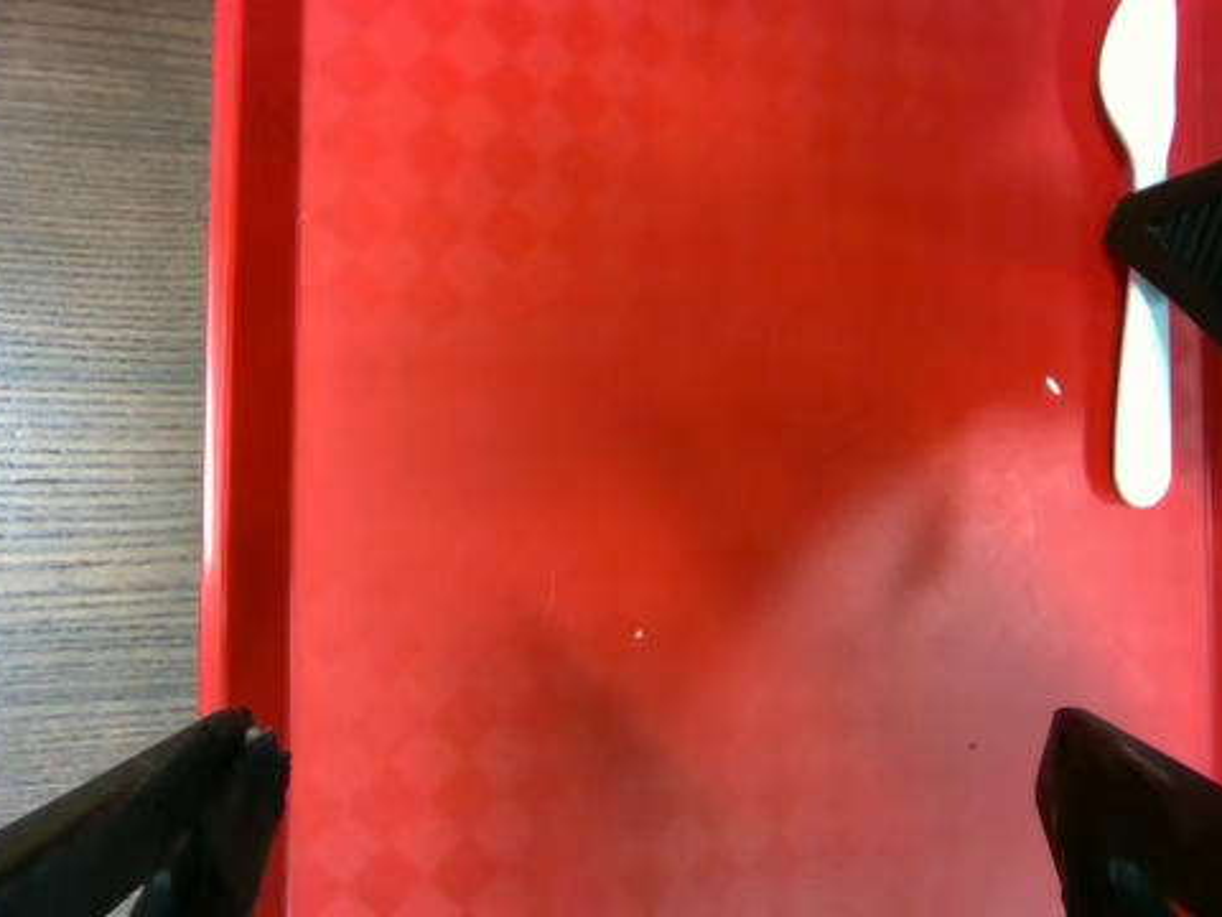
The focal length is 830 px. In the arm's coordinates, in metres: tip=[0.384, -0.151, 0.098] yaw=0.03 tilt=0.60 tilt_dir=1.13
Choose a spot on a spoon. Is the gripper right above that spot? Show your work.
Spoon: pixel (1144, 383)
Where the gripper would land: (524, 635)
Gap right in the picture ~ 0.182 m
Gap up in the picture ~ 0.070 m
Picture right, in the arm's axes = (cos(yaw), sin(yaw)) = (cos(0.03), sin(0.03)) = (1.000, 0.030)
Picture up, in the arm's axes = (-sin(yaw), cos(yaw)) = (-0.030, 1.000)
Move = gap right * picture right + gap up * picture up = 0.182 * (1.000, 0.030) + 0.070 * (-0.030, 1.000) = (0.180, 0.075) m
Goal = tip + move = (0.384, -0.151) + (0.180, 0.075) = (0.564, -0.076) m
Length of the move = sqrt(0.180**2 + 0.075**2) = 0.195 m
Lined up (within 0.02 m)? 0.195 >= 0.02, so no
